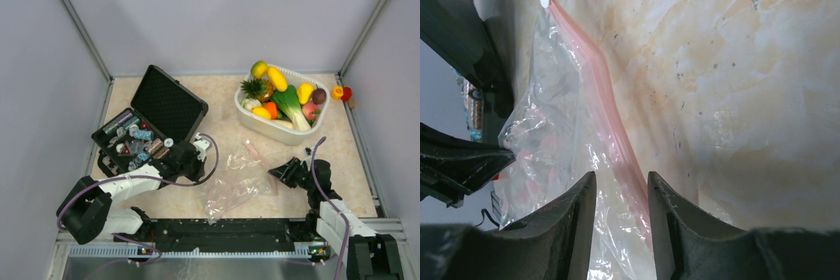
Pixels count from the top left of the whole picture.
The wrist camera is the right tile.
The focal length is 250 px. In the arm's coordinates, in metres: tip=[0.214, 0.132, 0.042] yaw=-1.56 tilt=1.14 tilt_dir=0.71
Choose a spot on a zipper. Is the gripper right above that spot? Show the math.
Zipper: pixel (599, 87)
Where the gripper would land: (662, 169)
Offset right in the picture ≈ -0.063 m
Offset up in the picture ≈ 0.059 m
Picture right, in the arm's axes = (cos(yaw), sin(yaw)) = (cos(-1.56), sin(-1.56)) = (0.011, -1.000)
Picture up, in the arm's axes = (-sin(yaw), cos(yaw)) = (1.000, 0.011)
Move = offset right * picture right + offset up * picture up = -0.063 * (0.011, -1.000) + 0.059 * (1.000, 0.011) = (0.058, 0.064) m
New position = tip + move = (0.214, 0.132) + (0.058, 0.064) = (0.272, 0.196) m
Distance to move = sqrt(0.058^2 + 0.064^2) = 0.086 m
Lined up (within 0.02 m)? 0.086 >= 0.02, so no
